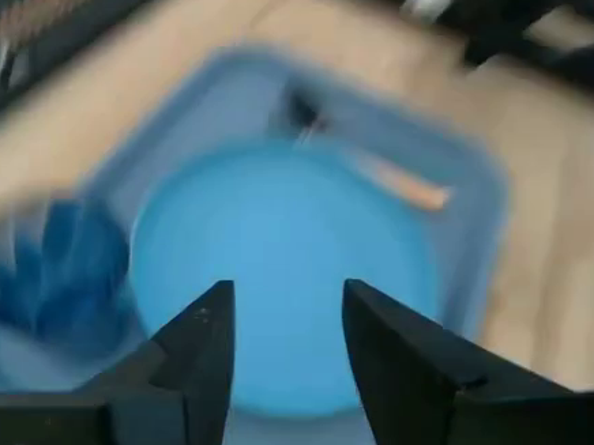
The distance between the lens and the cup at (53, 266) is 23.0 centimetres.
In terms of distance to the camera, between the spot at (215, 86) and the spot at (252, 404) the larger belongs to the spot at (215, 86).
The straight-line distance between the cup at (53, 266) and the spot at (286, 335) is 17.7 centimetres.
